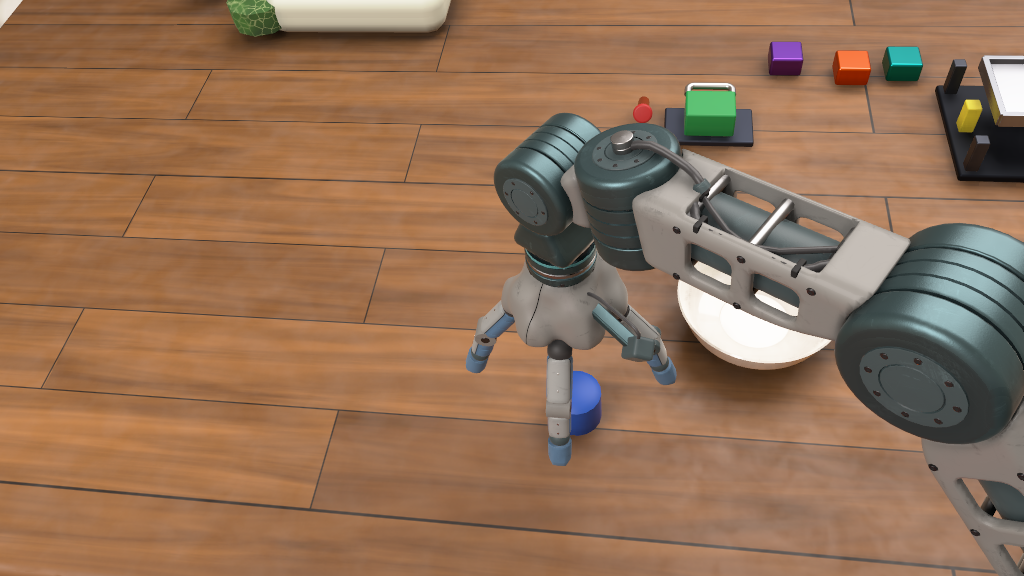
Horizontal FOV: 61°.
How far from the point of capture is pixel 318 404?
984 millimetres

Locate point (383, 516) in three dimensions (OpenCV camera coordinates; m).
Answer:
(-0.132, 0.235, 0.893)

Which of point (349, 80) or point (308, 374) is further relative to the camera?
point (349, 80)

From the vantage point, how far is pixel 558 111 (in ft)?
4.127

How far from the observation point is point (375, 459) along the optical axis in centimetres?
93.4

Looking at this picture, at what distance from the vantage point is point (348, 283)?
1091 mm

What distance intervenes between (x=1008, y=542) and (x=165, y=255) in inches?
39.56

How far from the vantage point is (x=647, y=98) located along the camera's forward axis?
48.45 inches

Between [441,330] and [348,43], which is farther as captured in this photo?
[348,43]

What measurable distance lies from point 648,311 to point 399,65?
1.991 ft

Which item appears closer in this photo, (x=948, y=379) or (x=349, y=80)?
(x=948, y=379)

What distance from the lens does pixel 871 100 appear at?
121.3 cm

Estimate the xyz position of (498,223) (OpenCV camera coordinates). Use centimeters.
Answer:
(-1.8, -8.4, 113.2)

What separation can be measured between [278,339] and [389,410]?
0.180 m

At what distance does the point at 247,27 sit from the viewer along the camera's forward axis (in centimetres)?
139.9

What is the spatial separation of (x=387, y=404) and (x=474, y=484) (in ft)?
0.471

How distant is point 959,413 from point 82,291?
103.6cm

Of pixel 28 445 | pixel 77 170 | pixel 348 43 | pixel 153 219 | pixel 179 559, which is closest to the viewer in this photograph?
pixel 179 559

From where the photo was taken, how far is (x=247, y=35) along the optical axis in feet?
4.746

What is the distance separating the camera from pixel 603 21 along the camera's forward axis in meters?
1.382

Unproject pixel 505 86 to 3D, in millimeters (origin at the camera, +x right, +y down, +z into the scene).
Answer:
(-10, -303, 1304)

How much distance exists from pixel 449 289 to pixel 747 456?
403mm

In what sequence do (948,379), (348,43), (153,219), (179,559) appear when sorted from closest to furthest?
(948,379)
(179,559)
(153,219)
(348,43)
